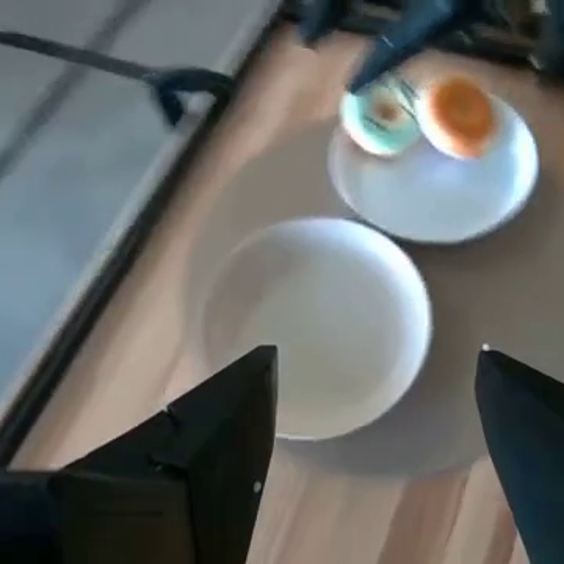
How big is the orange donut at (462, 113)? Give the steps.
True span ≈ 8.7 cm
Opposite edges: (438, 79), (477, 156)
Span in pixels = √((477 − 438)² + (156 − 79)²) = 86 px
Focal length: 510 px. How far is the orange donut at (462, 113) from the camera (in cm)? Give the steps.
Distance = focal length × true span / span in pixels = 510 × 8.7 / 86 = 51.6 cm
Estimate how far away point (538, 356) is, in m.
0.43
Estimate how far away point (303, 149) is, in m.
0.55
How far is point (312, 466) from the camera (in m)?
0.41
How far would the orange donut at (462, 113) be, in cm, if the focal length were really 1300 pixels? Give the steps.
Distance = focal length × true span / span in pixels = 1300 × 8.7 / 86 = 131.5 cm
